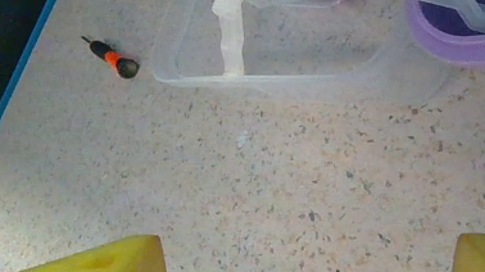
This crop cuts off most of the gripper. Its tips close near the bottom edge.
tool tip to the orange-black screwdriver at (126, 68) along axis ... 11.6 inches
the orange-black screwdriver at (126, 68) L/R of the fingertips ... Left
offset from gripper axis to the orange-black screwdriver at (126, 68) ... 5.6 inches to the left / 4.0 inches down
